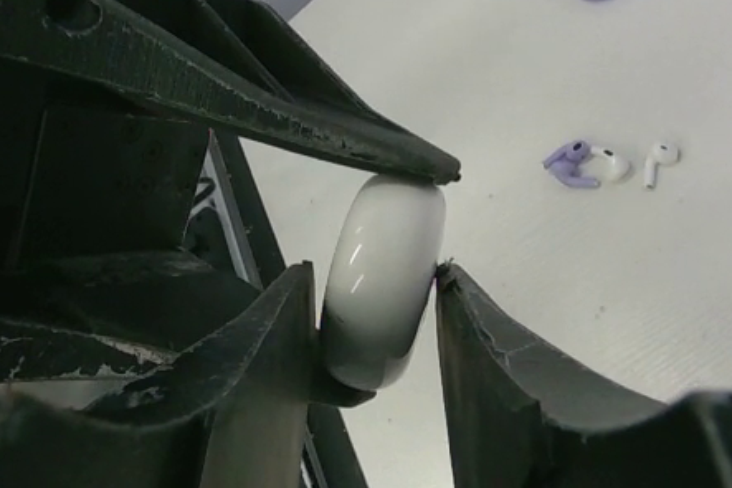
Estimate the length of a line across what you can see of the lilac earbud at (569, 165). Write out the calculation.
Actual size ~ 2.8 cm
Endpoints: (565, 146), (574, 187)
Size in pixels = sqrt((574 - 565)**2 + (187 - 146)**2) = 42 px
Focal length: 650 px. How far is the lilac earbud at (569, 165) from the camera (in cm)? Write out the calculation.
Depth = focal length * actual size / size in pixels = 650 * 2.8 / 42 = 43.3 cm
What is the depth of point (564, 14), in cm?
49.6
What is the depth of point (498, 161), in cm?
47.3
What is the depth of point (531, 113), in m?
0.47
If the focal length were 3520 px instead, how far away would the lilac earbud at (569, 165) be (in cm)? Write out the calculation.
Depth = focal length * actual size / size in pixels = 3520 * 2.8 / 42 = 234.7 cm
